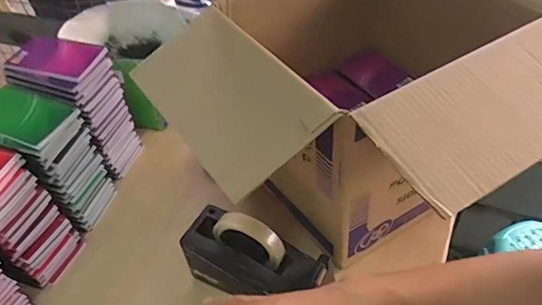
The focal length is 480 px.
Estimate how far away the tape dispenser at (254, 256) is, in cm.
67.2
